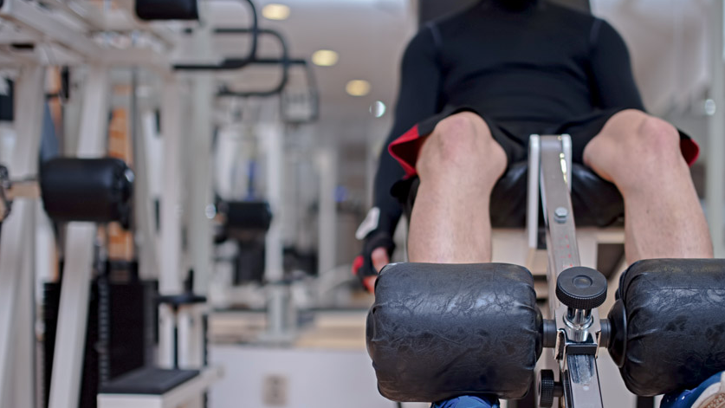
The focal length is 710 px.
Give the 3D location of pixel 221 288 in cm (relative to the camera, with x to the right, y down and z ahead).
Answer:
(-80, 49, 412)

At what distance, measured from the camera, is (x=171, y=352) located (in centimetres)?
168

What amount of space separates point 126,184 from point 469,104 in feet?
2.24

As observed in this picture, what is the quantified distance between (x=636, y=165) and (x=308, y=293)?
3325 mm

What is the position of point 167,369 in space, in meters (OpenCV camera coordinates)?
(-0.44, 0.37, 1.63)

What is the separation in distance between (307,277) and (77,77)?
6.84ft

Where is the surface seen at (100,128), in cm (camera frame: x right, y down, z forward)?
(-61, -17, 172)

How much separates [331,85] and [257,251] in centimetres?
148

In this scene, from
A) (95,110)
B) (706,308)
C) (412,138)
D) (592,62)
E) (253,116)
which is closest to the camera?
(706,308)

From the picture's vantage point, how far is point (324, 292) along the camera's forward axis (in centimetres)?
422

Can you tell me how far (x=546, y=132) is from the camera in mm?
1228

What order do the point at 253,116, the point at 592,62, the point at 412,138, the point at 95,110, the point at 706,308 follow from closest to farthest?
1. the point at 706,308
2. the point at 412,138
3. the point at 592,62
4. the point at 95,110
5. the point at 253,116

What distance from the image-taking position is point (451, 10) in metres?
1.79

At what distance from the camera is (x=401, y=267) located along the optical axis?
0.72m

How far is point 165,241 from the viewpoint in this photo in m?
1.79

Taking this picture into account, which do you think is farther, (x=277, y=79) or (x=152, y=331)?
(x=277, y=79)

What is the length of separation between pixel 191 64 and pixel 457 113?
1.00 m

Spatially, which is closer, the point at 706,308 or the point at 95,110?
the point at 706,308

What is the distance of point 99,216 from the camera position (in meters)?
1.39

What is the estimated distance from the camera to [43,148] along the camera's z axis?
6.84 ft

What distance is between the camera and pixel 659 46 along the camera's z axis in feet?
14.6

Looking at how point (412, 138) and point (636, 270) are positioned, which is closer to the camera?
point (636, 270)

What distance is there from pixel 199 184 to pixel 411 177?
1119mm
